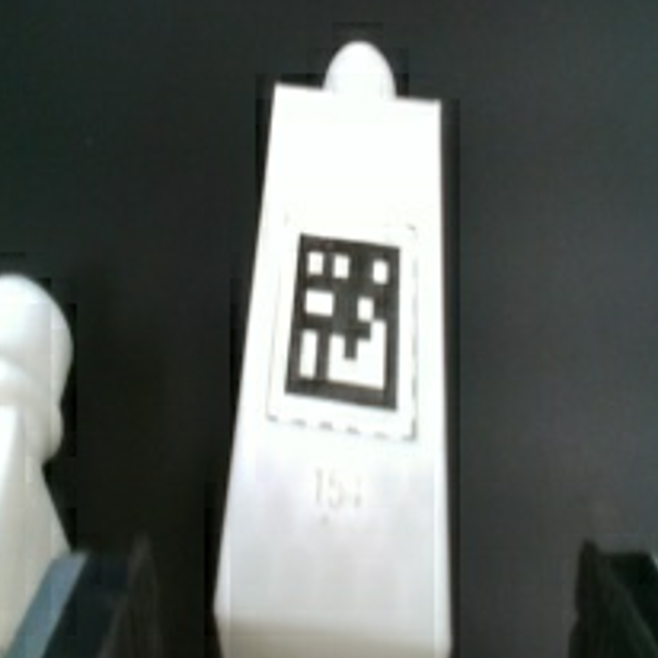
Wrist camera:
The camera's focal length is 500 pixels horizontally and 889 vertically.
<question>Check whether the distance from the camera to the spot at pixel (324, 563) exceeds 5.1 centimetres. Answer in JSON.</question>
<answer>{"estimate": true}</answer>
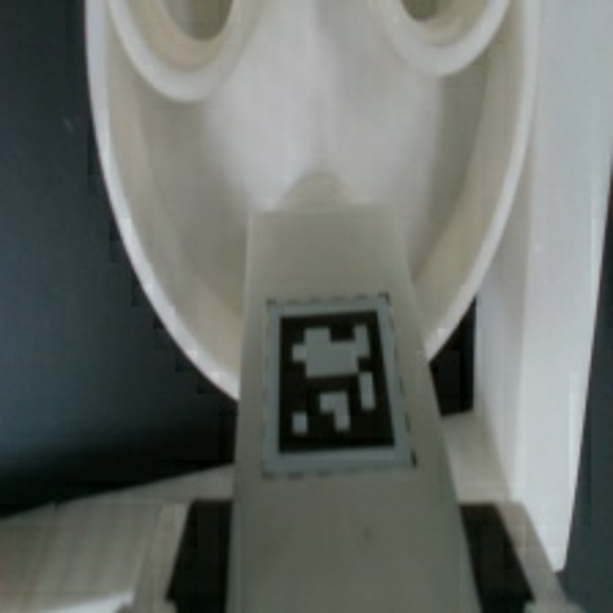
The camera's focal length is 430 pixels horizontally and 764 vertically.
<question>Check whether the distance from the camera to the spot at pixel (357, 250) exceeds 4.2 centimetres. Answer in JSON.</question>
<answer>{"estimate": true}</answer>
